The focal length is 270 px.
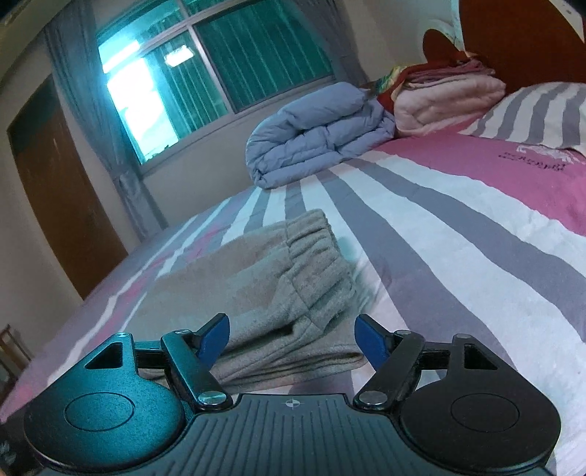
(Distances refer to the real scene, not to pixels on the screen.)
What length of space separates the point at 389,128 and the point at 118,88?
6.230ft

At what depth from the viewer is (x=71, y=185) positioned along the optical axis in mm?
1549

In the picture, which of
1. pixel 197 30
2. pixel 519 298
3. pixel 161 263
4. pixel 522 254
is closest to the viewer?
pixel 519 298

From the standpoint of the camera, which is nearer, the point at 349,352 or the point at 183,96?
the point at 349,352

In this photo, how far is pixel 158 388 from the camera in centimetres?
5.5

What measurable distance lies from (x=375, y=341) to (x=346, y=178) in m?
0.541

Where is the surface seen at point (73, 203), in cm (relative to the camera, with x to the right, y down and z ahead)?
(-171.2, -38.5, 159.9)

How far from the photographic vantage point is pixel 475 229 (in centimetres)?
23.3

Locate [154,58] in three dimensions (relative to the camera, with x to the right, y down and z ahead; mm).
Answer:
(-986, -1380, 1387)

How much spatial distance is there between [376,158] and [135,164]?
165.4 cm

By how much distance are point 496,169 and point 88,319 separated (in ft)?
3.180

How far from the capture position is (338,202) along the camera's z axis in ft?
1.563

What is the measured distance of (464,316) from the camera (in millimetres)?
159

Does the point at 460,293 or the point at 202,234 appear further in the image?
the point at 202,234

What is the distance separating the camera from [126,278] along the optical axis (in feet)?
2.557

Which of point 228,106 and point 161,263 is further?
point 228,106

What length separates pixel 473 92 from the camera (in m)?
0.670

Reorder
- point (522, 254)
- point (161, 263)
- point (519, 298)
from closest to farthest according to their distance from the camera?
point (519, 298) < point (522, 254) < point (161, 263)

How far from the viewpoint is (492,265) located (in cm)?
18.3

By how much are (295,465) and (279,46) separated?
2006mm

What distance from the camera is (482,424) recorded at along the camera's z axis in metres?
0.039

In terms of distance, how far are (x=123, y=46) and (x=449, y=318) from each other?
2.367 meters

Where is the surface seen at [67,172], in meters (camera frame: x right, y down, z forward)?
(-1.745, -0.616, 1.507)
